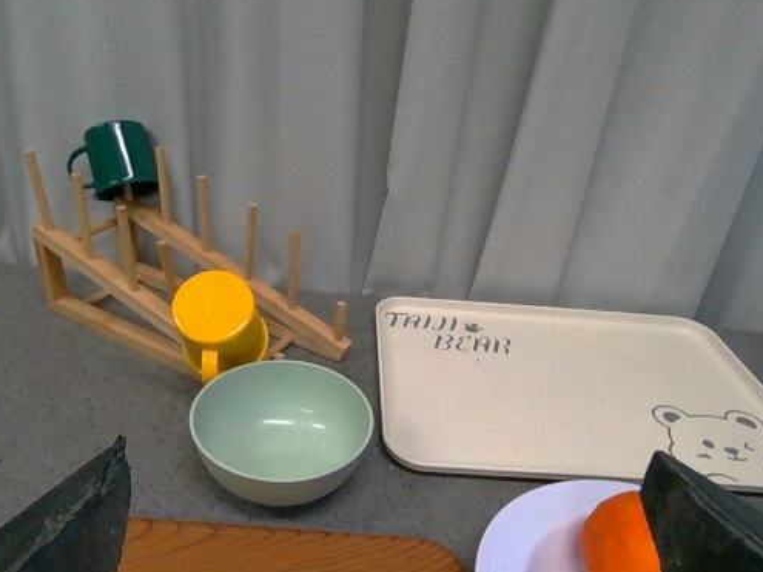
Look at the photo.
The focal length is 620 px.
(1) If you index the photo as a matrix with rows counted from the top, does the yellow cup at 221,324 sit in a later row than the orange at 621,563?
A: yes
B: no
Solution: B
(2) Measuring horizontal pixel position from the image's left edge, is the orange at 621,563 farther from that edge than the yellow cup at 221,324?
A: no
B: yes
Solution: B
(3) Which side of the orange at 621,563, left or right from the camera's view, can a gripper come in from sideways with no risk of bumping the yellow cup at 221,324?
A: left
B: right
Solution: B
